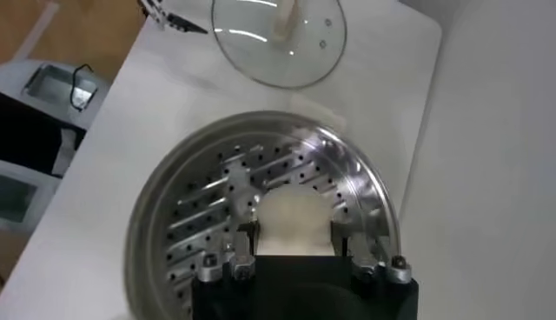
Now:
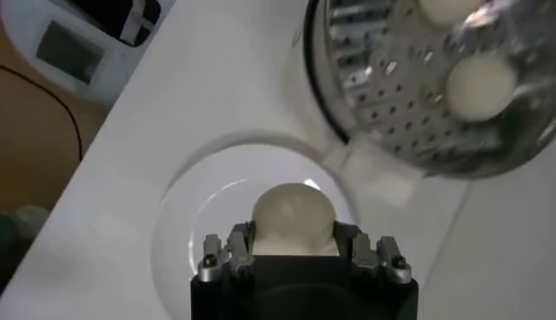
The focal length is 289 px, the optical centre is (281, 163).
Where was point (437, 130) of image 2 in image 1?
hidden
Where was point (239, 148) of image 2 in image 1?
out of view
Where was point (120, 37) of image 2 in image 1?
[52, 173]
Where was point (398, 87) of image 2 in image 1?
hidden
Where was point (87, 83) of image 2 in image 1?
[19, 221]
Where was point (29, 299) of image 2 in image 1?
out of view
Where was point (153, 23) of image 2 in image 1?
hidden
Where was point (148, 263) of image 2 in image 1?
out of view
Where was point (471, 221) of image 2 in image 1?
out of view
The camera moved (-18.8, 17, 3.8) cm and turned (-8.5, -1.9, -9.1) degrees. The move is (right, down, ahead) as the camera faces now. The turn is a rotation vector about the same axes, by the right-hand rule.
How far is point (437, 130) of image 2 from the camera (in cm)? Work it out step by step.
Same point in image 1: hidden, so can't triangulate
Depth ≈ 35.4 cm
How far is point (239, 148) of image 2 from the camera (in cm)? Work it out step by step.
Same point in image 1: out of view, so can't triangulate
Depth ≈ 42.7 cm
